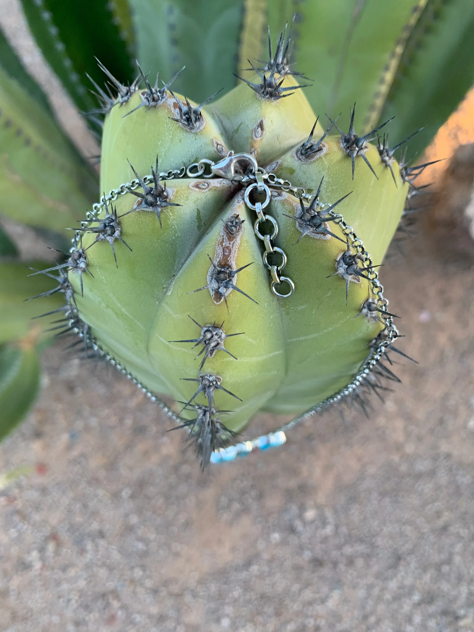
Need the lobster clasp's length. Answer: Around 0.5 in, longest side.
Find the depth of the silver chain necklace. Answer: Looks like 7.0 in.
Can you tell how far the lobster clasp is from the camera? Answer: Its depth is about 7.2 in.
